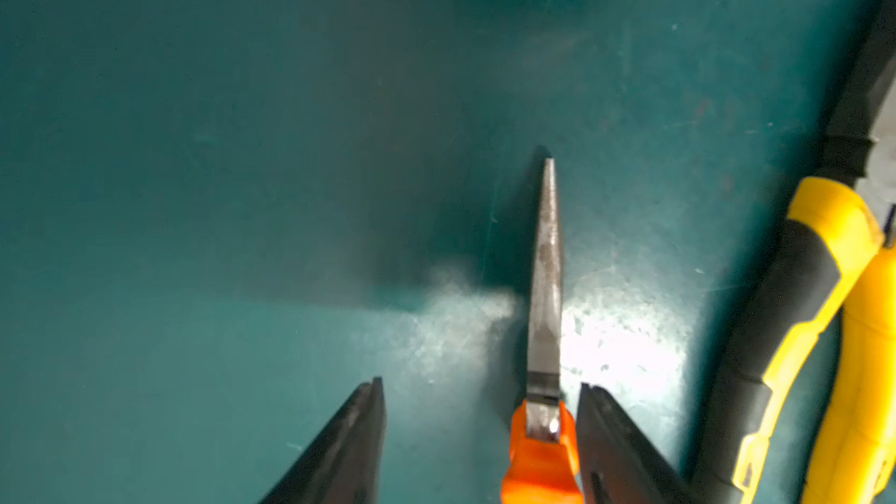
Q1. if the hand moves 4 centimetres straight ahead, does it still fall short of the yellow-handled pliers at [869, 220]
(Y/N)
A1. N

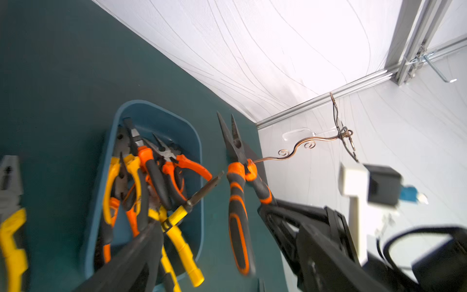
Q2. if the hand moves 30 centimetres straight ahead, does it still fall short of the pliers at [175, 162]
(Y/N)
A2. N

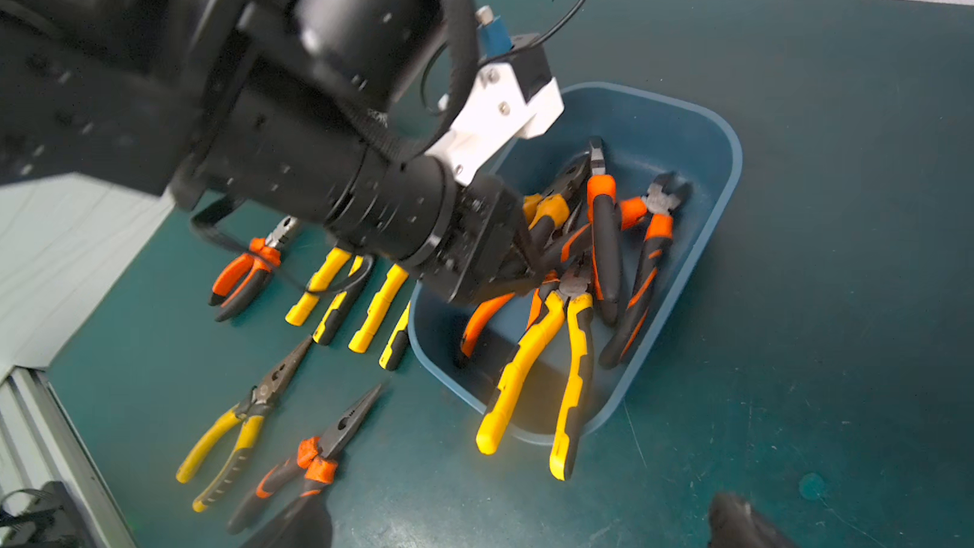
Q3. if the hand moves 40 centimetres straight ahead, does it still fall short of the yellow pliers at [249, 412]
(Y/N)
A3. N

